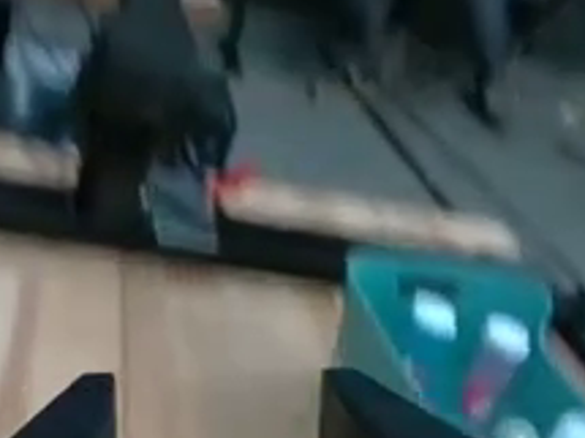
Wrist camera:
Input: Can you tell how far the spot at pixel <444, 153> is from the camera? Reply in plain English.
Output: Somewhere near 155.1 in.
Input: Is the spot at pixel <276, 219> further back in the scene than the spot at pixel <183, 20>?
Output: Yes.
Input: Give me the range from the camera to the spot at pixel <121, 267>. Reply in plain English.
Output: Depth: 24.5 in.
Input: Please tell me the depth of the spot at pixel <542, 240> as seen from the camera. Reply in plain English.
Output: Close to 130.9 in.
